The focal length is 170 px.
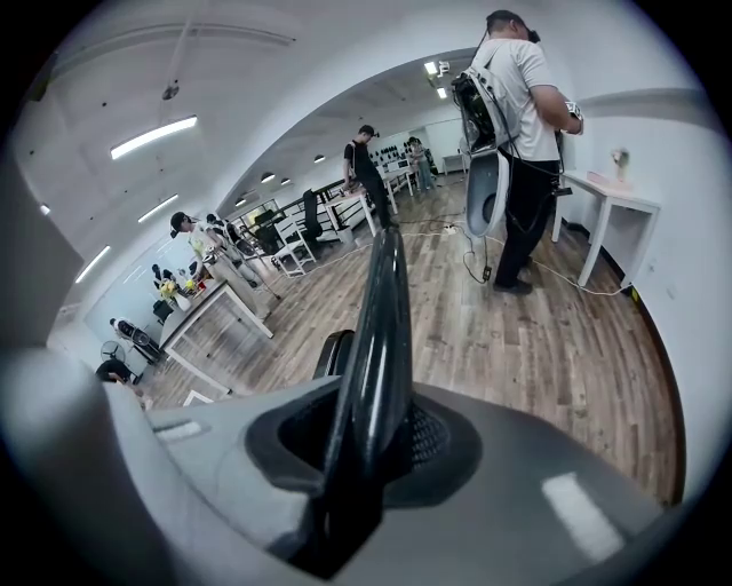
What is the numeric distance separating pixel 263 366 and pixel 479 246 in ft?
8.383

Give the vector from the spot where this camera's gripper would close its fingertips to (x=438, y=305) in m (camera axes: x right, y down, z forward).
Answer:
(0.561, 0.048, 1.206)

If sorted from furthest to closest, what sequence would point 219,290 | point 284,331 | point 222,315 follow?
point 222,315 → point 284,331 → point 219,290

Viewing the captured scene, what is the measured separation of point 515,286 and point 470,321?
0.532m

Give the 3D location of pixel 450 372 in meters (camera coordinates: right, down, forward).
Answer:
(0.474, 0.468, 0.902)

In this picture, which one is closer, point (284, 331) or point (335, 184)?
point (284, 331)

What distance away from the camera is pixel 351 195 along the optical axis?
2.531 metres

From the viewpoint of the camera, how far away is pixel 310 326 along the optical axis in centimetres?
163.8

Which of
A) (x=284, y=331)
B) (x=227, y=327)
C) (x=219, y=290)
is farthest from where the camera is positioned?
(x=227, y=327)

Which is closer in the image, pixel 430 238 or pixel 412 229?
pixel 430 238

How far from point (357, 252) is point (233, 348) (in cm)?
217.3

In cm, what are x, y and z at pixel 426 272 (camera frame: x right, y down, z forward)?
(57.4, -19.3, 167.6)

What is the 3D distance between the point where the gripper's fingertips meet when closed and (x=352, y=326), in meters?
1.371

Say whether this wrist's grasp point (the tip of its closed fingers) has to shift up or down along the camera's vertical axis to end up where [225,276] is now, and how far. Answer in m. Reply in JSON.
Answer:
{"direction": "up", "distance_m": 0.221}

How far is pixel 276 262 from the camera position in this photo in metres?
3.615

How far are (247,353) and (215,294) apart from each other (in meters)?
0.792

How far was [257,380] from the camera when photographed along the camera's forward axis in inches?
51.17

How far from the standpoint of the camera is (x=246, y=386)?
4.217ft

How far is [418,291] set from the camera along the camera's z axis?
1.516 metres

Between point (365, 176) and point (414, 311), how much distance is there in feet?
7.121

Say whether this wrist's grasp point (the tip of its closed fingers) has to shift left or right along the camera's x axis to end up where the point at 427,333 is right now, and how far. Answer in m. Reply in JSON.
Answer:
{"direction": "right", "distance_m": 0.417}

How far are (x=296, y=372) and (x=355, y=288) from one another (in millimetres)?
1010

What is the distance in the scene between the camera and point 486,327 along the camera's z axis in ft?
3.332

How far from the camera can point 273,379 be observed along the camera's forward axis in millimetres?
1264

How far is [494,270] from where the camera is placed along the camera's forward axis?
53.71 inches

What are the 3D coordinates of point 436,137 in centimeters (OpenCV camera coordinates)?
(226.8, -518.2, 443.2)

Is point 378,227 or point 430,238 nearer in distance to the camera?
point 430,238
